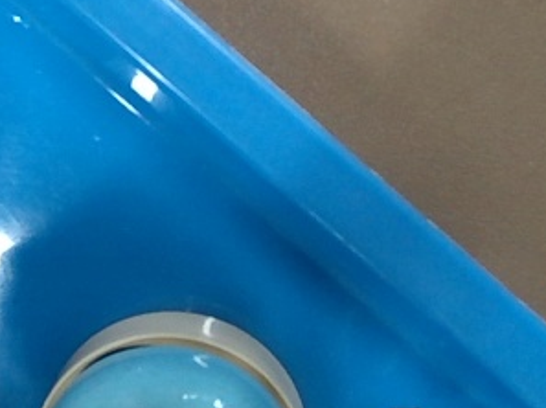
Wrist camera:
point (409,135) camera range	168mm
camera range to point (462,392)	180mm
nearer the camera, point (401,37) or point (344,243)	point (344,243)
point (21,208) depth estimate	167mm
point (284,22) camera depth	162mm
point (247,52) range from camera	163mm
